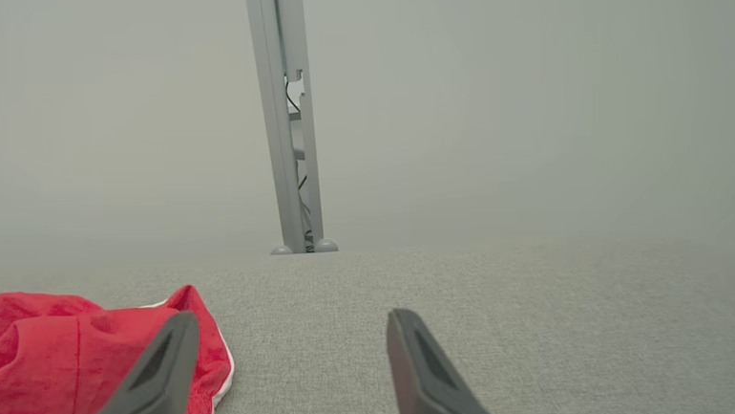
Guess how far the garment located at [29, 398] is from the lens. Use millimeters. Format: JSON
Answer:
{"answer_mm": 176}
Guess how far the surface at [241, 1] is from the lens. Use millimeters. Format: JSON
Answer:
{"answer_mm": 650}
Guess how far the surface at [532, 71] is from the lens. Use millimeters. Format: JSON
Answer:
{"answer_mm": 707}
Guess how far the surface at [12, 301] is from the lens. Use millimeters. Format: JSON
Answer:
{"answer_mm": 220}
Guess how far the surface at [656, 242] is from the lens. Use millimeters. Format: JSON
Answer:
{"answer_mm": 466}
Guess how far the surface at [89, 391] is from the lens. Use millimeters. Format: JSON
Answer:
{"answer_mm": 194}
